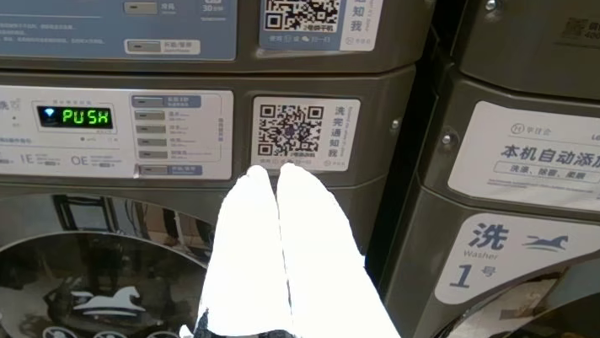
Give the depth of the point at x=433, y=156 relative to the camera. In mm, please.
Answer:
591 millimetres.
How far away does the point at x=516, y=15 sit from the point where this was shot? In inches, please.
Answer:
19.0 inches.
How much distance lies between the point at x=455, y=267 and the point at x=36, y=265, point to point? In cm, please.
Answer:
51.2 centimetres.
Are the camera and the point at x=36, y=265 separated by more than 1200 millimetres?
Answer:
No.
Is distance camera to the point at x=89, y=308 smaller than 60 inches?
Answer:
Yes.
